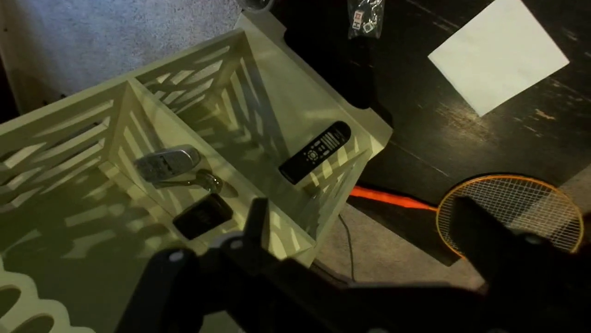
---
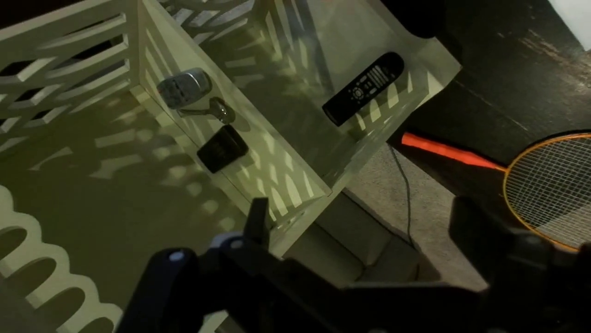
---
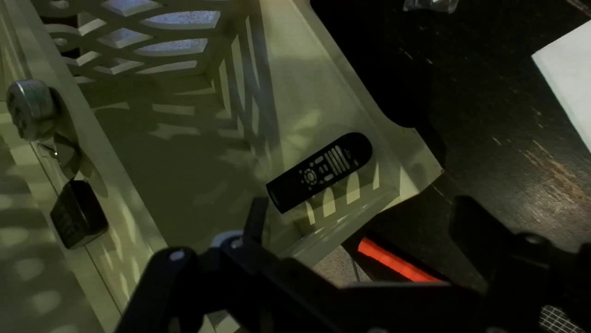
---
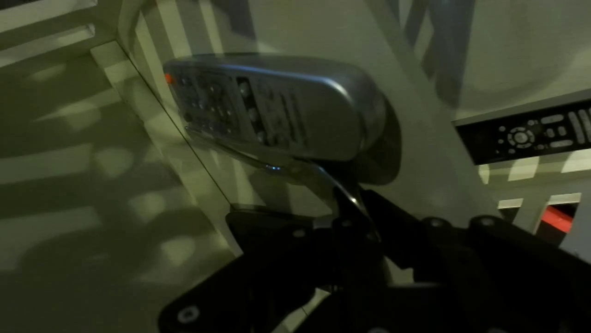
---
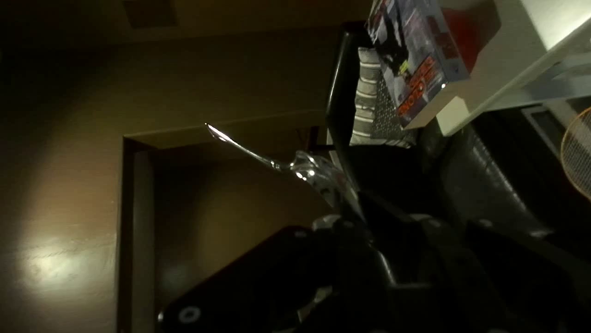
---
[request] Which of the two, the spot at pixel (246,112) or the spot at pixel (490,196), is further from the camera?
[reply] the spot at pixel (246,112)
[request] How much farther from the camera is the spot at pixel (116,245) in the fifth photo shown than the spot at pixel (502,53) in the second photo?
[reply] 43.3 inches
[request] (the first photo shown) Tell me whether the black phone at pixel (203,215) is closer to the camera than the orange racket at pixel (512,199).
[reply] yes
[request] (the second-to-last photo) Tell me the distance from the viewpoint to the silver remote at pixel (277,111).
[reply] 5.7 inches
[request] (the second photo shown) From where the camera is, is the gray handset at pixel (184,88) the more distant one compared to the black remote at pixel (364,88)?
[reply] no
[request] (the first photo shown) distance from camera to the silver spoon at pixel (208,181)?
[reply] 20.9 inches
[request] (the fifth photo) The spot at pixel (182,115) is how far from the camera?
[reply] 79.2 inches
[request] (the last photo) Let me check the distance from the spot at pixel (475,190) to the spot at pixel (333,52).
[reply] 50.9 inches
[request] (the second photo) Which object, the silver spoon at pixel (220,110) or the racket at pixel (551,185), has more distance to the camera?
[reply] the racket
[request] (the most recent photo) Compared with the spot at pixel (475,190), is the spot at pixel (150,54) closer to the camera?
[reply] no
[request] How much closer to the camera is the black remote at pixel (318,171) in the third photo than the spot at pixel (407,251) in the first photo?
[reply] 40.8 inches
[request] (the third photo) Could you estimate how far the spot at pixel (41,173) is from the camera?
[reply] 17.2 inches
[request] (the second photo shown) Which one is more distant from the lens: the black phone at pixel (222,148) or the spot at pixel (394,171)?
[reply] the spot at pixel (394,171)
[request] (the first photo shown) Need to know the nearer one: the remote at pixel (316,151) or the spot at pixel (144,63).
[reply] the remote at pixel (316,151)
